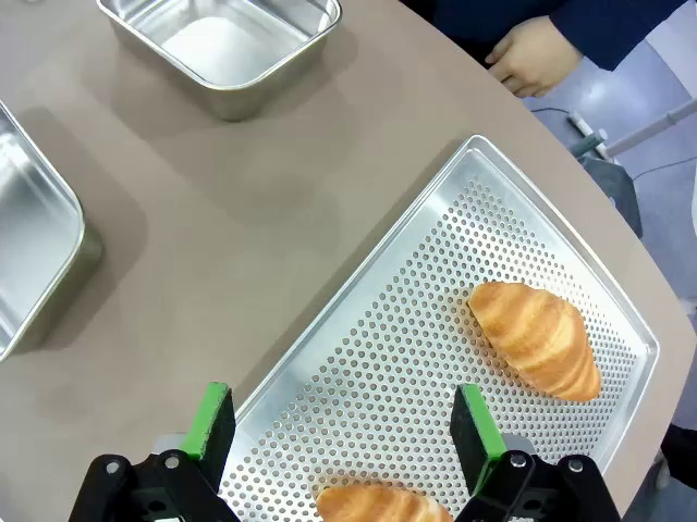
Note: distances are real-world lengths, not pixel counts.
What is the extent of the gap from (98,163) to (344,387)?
0.802 ft

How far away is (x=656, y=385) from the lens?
1.060 ft

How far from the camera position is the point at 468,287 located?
0.29m

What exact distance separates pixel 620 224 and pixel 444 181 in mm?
211

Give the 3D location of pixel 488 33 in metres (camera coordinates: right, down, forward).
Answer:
(0.184, -0.312, 0.435)

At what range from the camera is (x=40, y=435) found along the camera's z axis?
8.21 inches

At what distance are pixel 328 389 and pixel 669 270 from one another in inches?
79.21

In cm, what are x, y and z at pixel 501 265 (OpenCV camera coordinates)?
(12.1, -0.2, 29.7)

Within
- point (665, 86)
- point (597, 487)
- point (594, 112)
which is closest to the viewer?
point (597, 487)

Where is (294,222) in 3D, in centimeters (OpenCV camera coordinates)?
(-3.8, -3.2, 27.1)

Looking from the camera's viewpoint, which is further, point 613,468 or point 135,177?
point 613,468

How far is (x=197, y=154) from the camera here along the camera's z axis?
26.4 centimetres

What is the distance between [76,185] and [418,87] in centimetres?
28.7

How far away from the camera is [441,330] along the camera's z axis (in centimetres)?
27.9

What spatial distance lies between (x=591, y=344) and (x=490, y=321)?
13.6 cm

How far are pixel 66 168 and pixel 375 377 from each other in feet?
0.92

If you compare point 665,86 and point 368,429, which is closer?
point 368,429

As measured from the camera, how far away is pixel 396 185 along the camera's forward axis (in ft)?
0.95

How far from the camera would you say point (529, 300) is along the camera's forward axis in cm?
25.5

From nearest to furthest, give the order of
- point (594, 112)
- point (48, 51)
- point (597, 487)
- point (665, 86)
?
point (597, 487) → point (48, 51) → point (594, 112) → point (665, 86)

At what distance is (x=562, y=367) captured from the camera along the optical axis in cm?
24.7

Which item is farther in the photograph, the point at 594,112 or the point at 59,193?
the point at 594,112

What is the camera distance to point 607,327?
0.31 m
